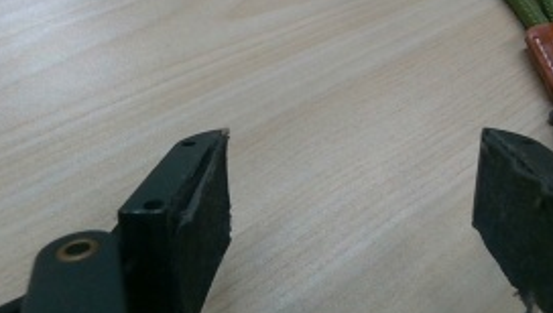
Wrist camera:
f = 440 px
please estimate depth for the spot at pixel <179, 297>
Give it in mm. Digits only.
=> 70
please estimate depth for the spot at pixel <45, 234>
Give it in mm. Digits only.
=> 122
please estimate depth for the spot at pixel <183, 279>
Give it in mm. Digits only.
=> 72
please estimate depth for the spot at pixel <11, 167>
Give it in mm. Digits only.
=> 134
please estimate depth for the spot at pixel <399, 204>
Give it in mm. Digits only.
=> 127
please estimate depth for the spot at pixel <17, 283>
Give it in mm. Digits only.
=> 115
